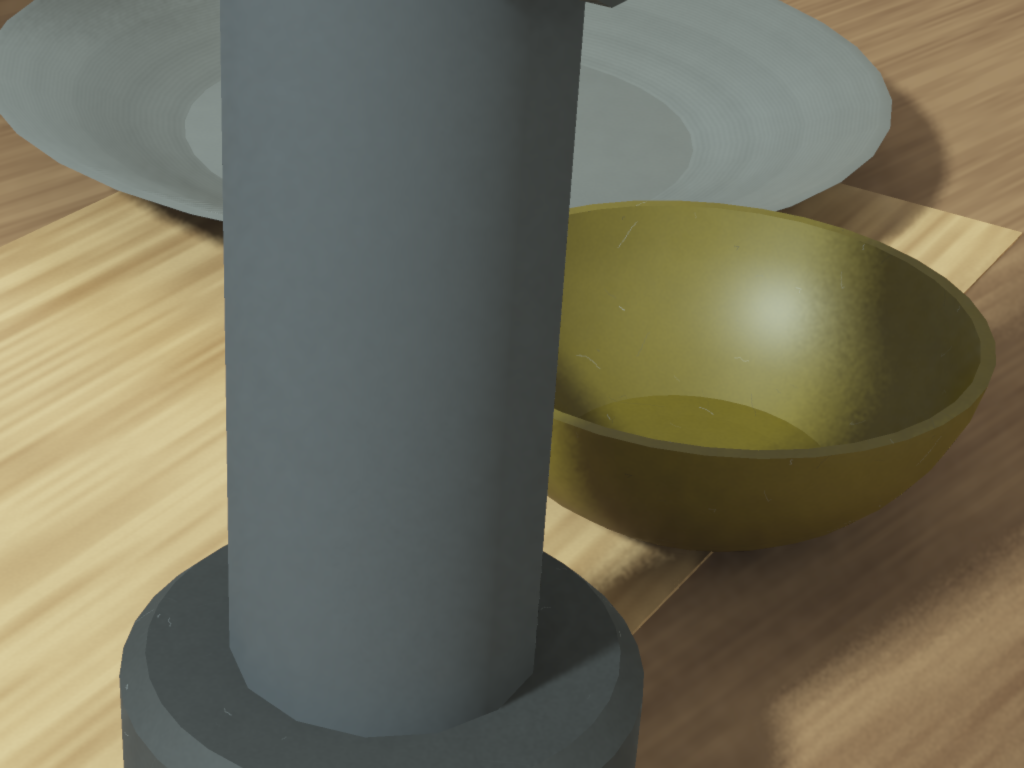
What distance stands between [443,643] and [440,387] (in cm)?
4.2

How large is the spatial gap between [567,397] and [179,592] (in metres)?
0.139

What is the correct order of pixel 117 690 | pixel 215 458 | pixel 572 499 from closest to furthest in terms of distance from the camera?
pixel 117 690 < pixel 572 499 < pixel 215 458

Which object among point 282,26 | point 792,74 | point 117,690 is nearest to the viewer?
point 282,26

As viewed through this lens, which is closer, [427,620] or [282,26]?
[282,26]

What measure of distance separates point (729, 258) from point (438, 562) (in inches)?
7.60

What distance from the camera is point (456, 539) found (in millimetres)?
272

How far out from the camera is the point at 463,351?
0.258m

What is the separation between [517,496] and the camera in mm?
276

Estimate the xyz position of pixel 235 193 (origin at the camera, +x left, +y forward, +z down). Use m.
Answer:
(0.036, 0.259, -0.025)

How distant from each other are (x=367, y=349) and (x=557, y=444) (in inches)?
4.41

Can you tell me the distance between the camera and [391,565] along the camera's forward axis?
0.892 ft

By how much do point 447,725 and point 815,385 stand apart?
175 millimetres

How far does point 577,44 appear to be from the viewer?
252 millimetres

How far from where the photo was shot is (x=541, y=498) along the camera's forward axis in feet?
0.933

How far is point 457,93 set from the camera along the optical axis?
0.786 feet

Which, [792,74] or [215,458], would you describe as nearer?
[215,458]

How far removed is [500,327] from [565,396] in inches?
6.86

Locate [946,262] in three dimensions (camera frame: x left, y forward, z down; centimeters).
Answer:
(-11.5, 52.4, -3.2)

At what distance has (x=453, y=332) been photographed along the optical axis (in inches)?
10.06

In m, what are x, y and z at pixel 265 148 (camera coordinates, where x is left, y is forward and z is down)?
(0.031, 0.249, -0.030)

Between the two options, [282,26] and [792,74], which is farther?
[792,74]

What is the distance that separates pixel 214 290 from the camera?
0.485 metres
